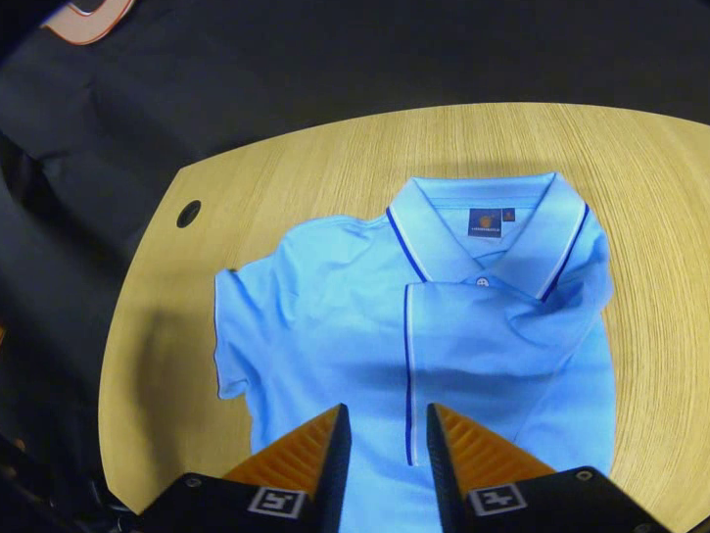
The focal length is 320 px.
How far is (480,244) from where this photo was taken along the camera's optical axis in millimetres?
246

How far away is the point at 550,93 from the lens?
0.279 meters

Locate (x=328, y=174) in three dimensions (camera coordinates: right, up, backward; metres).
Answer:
(-0.034, 0.127, -0.370)

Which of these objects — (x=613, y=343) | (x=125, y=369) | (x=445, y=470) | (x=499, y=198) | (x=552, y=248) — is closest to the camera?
(x=445, y=470)

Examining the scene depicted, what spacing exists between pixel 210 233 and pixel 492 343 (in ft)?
1.280

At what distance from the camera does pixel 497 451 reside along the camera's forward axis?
8.9 centimetres

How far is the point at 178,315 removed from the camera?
14.54 inches

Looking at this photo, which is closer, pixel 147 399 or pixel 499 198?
pixel 499 198

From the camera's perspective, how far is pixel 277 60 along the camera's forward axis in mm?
300

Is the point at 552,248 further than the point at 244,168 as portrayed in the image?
No

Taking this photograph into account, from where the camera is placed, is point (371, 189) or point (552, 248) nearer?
point (552, 248)

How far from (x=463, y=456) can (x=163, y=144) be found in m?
0.656

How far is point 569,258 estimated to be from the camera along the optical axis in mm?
203

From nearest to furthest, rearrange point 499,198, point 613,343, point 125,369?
point 613,343 → point 499,198 → point 125,369

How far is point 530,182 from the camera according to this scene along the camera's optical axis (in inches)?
9.72

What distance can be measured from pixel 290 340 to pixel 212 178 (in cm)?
38.4

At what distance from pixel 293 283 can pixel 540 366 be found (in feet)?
0.758

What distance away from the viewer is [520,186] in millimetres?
251

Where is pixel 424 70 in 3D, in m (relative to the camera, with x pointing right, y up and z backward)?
(0.076, 0.266, -0.299)

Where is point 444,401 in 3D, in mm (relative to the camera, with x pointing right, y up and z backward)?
(61, -107, -194)

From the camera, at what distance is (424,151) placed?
33.0 centimetres

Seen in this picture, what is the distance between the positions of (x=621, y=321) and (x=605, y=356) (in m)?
0.035

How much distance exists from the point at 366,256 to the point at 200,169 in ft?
1.496
